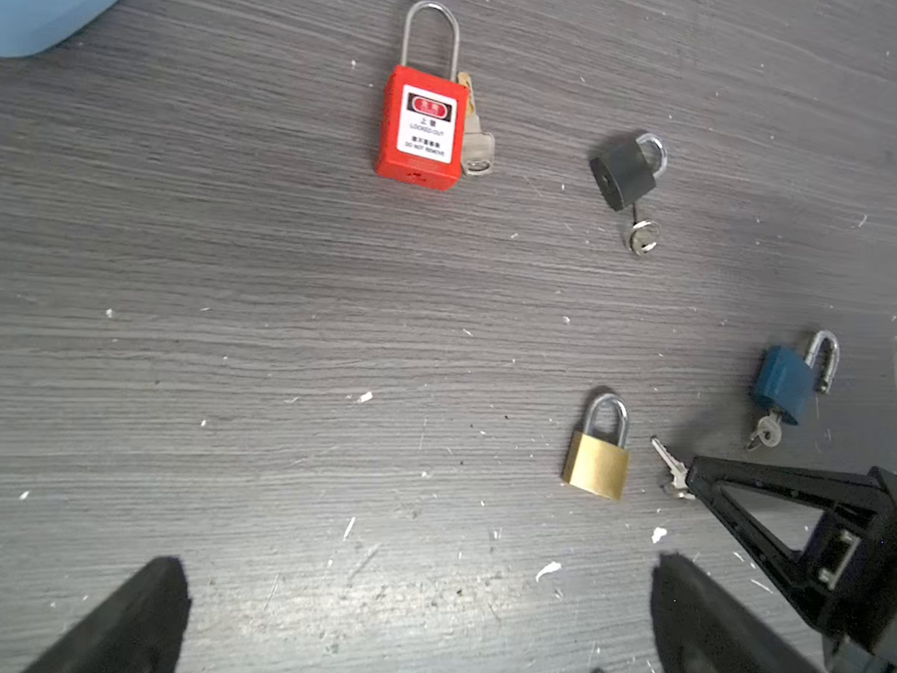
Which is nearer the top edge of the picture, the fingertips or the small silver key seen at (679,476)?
the small silver key seen at (679,476)
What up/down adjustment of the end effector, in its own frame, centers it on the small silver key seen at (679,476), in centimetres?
12.4 centimetres down
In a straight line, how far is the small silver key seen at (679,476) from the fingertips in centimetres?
approx. 25.6 centimetres
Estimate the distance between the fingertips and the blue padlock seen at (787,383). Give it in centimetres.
approx. 31.6 centimetres
